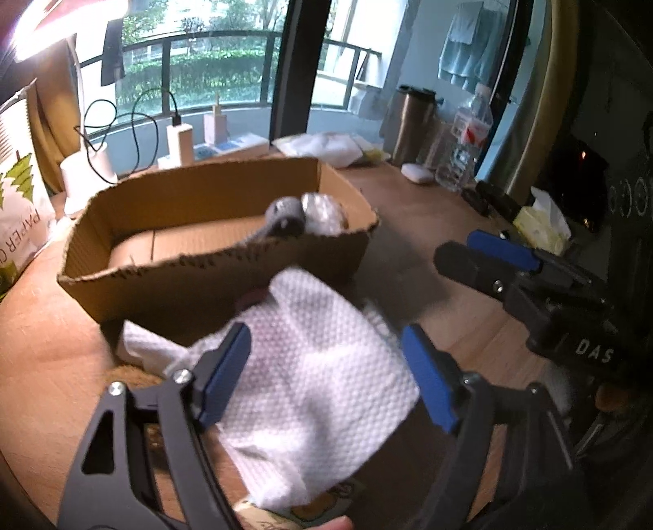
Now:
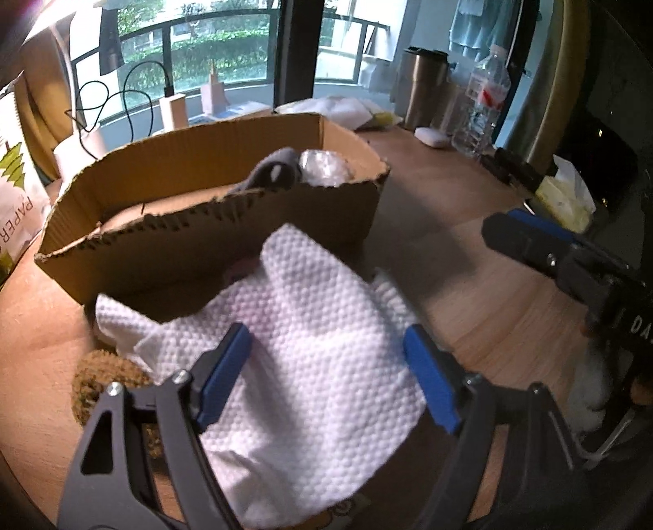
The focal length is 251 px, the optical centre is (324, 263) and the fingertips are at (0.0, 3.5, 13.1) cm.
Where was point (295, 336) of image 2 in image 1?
[303, 352]
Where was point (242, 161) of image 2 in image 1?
[248, 198]
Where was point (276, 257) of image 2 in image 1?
[284, 290]
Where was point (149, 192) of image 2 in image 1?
[160, 220]
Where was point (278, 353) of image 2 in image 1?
[290, 365]
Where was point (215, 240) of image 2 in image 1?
[233, 275]
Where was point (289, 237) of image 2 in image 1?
[293, 274]
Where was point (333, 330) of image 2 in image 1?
[333, 346]
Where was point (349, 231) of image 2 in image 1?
[342, 267]
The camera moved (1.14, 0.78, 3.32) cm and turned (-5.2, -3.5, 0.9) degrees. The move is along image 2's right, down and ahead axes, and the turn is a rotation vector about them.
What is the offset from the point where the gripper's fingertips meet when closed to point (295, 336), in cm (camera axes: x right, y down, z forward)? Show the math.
Match in image 1: (303, 352)
Lens distortion: small
Without the rotation = (303, 352) rotated by (5.2, 3.5, -0.9) degrees = (320, 327)
Shift in x = 320 - 295 = 25 px
Pixels from centre = 320 - 324 = -4 px
Depth = (focal length · move right - pixels from centre · move ahead) / shift = (251 · 1.14 - (-4) · 3.32) / 25 = (286.14 - (-13.28)) / 25 = 299.42 / 25 = 12.0 cm
Right of the camera = (x - centre x) · depth / focal length = (295 - 324) · 12.0 / 251 = -1.4 cm
Down from the camera = (y - centre y) · depth / focal length = (336 - 263) · 12.0 / 251 = 3.5 cm
Offset = (right, down, depth) - fingertips = (-1.4, 3.5, 12.0) - (0.0, 3.5, 13.1) = (-1.4, 0.0, -1.1) cm
Between the fingers? yes
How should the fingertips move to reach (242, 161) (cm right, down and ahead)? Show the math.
Match in image 1: (248, 198)
Lens distortion: too large to triangulate
Depth ≈ 22.4 cm
Right of the camera ≈ -8.1 cm
Down from the camera ≈ -10.0 cm
Offset = (right, down, depth) - fingertips = (-8.1, -10.0, 22.4) - (0.0, 3.5, 13.1) = (-8.1, -13.5, 9.3) cm
Between the fingers? no
